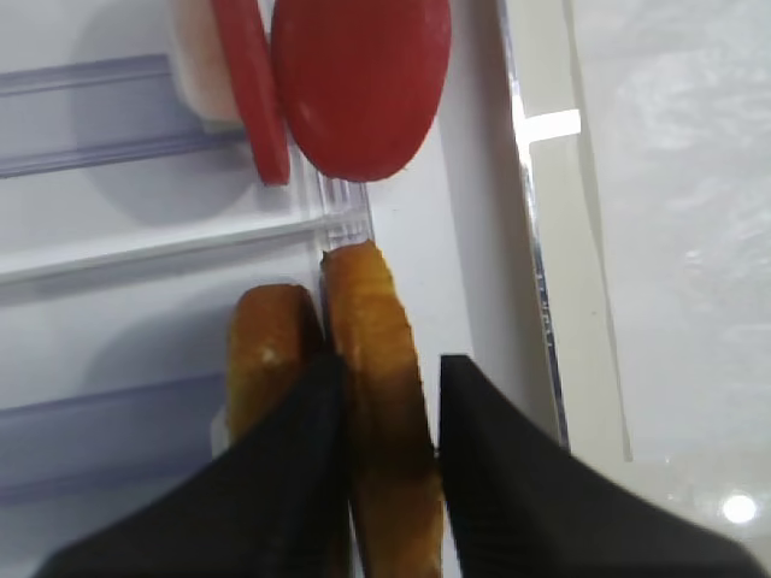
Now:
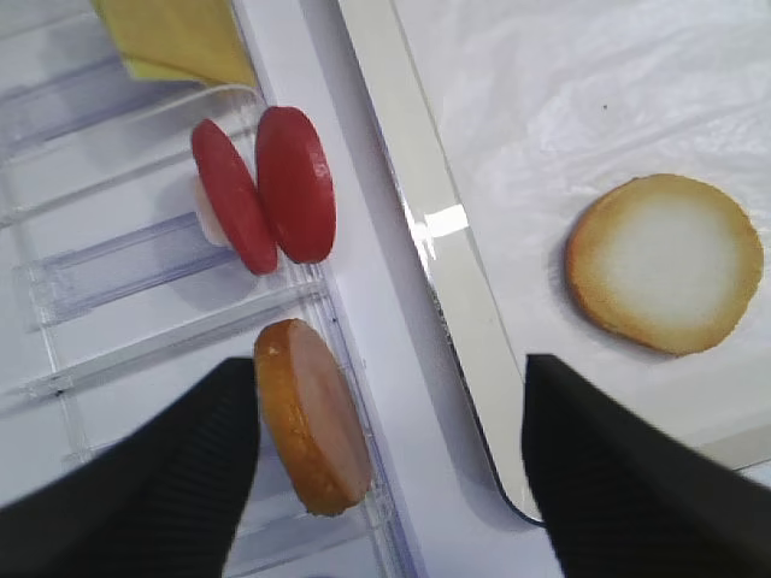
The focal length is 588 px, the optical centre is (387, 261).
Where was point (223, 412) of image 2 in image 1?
on the gripper
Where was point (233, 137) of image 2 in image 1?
out of view
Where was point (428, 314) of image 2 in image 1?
[502, 290]
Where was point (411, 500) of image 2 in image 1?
hidden
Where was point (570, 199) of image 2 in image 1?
[739, 152]
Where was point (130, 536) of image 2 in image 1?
on the gripper
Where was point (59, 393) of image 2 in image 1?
out of view
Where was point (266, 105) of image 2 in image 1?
out of view
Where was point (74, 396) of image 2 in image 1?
out of view
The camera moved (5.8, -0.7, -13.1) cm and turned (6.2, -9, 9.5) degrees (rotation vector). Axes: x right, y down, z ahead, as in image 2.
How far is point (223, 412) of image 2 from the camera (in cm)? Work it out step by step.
Match in image 1: it moves with the camera, so can't triangulate
Depth by eye ≈ 9.8 cm
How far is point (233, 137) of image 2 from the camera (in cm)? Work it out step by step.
Match in image 1: out of view, so can't triangulate
Depth by eye ≈ 36.2 cm
